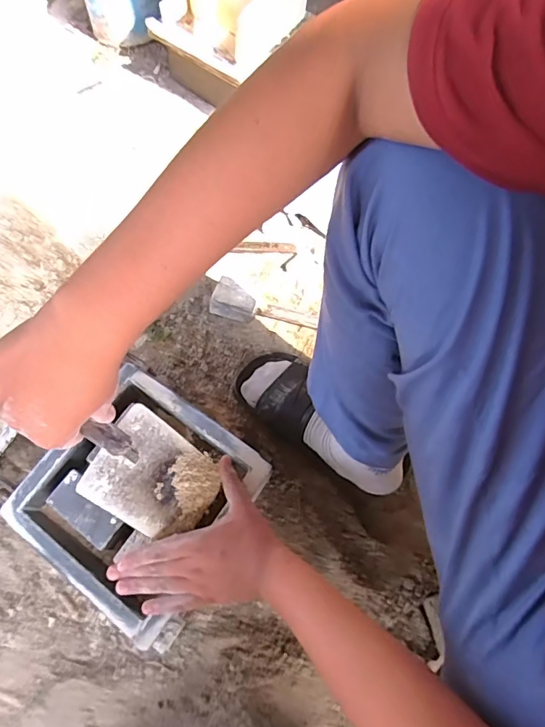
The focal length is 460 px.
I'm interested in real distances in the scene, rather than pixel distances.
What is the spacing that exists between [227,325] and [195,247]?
49.1 centimetres

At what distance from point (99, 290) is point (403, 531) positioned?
57.2cm

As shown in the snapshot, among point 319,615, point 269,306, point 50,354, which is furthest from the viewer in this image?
point 269,306

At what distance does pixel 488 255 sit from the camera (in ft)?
0.90

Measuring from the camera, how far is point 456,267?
0.28 m

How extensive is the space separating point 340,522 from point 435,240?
0.49 meters

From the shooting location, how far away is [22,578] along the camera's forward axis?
2.068 feet

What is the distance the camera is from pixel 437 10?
213 mm

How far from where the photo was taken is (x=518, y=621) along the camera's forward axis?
372 mm

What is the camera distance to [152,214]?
0.28 m

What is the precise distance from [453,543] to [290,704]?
1.203 feet

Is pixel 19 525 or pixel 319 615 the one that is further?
pixel 19 525

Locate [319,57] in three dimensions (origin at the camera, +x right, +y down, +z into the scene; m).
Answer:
(0.026, -0.174, 0.252)

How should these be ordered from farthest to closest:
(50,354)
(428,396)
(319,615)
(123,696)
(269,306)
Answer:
1. (269,306)
2. (123,696)
3. (319,615)
4. (428,396)
5. (50,354)

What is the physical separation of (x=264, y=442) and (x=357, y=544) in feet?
0.61

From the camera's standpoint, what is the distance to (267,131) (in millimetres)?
266

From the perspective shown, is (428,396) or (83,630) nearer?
(428,396)

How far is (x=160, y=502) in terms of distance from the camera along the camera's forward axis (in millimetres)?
528

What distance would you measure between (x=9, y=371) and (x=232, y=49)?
2.588ft

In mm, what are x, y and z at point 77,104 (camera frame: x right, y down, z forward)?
(-425, -562, 929)

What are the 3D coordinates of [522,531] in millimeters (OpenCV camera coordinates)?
(181, 122, 361)

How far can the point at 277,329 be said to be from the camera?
0.78 m
